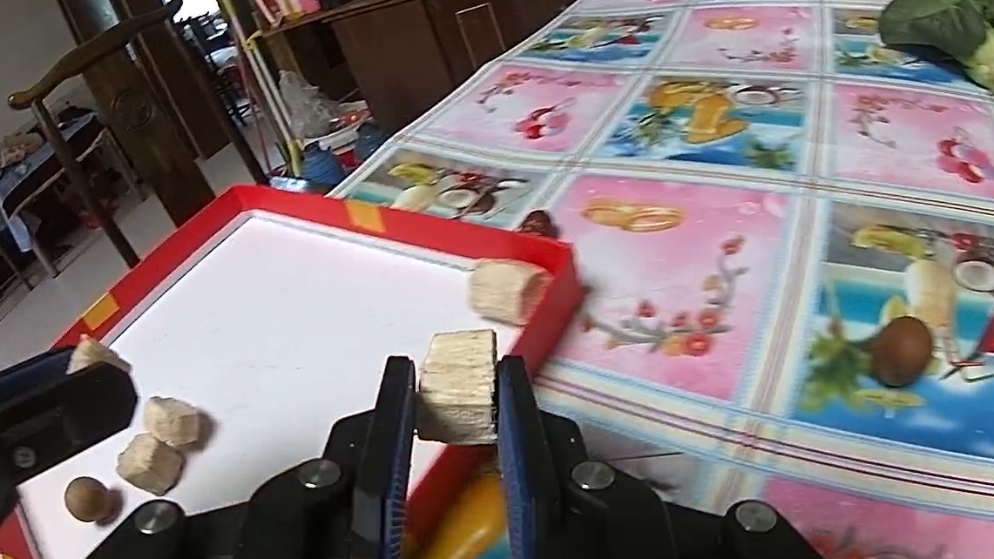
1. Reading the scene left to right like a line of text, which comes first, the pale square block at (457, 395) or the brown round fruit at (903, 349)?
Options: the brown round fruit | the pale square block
the pale square block
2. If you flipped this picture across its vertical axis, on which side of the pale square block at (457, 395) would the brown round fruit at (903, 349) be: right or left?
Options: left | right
left
